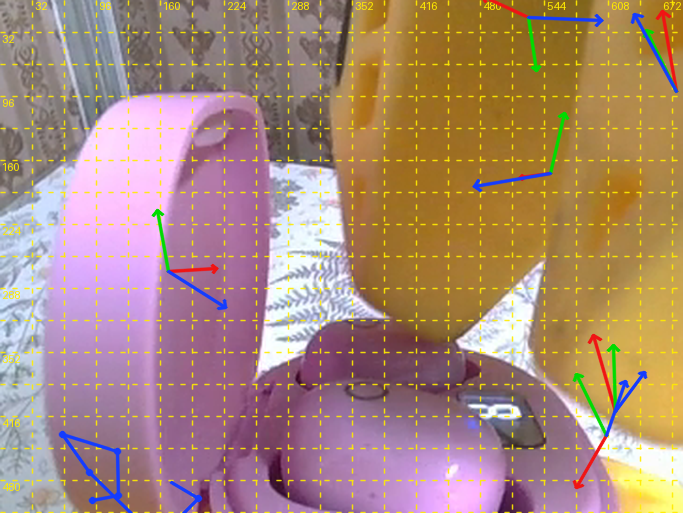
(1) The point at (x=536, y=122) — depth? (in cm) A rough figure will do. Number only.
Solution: 9
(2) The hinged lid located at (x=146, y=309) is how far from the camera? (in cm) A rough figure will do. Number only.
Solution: 5
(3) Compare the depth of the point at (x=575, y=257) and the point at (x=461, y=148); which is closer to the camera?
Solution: point at (x=575, y=257)
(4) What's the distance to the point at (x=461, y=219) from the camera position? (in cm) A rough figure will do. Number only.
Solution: 9
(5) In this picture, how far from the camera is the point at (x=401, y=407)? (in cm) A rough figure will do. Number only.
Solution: 7
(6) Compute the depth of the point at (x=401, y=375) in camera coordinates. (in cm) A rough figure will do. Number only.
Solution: 9
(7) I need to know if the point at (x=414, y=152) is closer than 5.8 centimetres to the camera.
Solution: no
